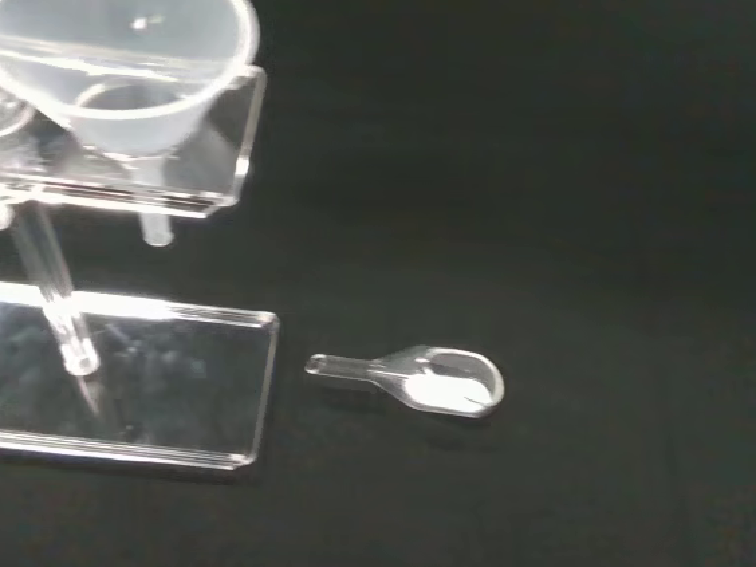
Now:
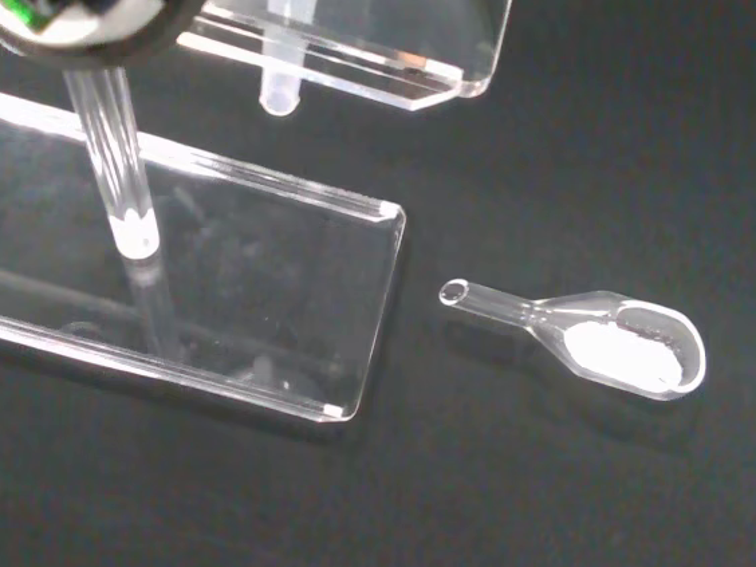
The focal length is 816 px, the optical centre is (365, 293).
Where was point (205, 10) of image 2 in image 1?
[89, 185]
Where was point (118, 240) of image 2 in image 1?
[67, 364]
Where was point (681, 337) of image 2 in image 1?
[482, 369]
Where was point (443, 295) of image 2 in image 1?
[308, 367]
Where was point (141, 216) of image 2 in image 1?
[82, 340]
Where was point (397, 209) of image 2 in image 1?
[272, 316]
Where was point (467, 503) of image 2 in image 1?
[342, 508]
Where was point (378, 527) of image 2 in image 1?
[278, 534]
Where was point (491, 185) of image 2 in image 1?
[339, 290]
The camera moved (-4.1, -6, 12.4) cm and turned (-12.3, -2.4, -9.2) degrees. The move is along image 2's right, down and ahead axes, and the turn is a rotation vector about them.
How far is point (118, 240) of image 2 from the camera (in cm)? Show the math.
In image 1: (67, 364)
Lens distortion: small
Corrected for the turn = (67, 364) rotated by (12.3, 2.4, 9.2) degrees = (109, 143)
Disparity in y = 143 − 240 = -97 px
Pixels from centre = 143 − 293 = -150 px
Depth = (focal length × move down − pixels from centre × move ahead) ÷ disparity = (816 × (-6) − (-150) × 12.4) ÷ (-97) = (-4896 − (-1860)) ÷ (-97) = -3036 ÷ (-97) = 31.3 cm
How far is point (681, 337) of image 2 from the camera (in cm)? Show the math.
In image 1: (482, 369)
Lens distortion: small
Corrected for the turn = (482, 369) rotated by (12.3, 2.4, 9.2) degrees = (518, 214)
Disparity in x = 518 − 681 = -163 px
Pixels from centre = 518 − 365 = 153 px
Depth = (focal length × move right − pixels from centre × move ahead) ÷ disparity = (816 × (-4.1) − 153 × 12.4) ÷ (-163) = (-3345.6 − 1897.2) ÷ (-163) = -5242.8 ÷ (-163) = 32.2 cm
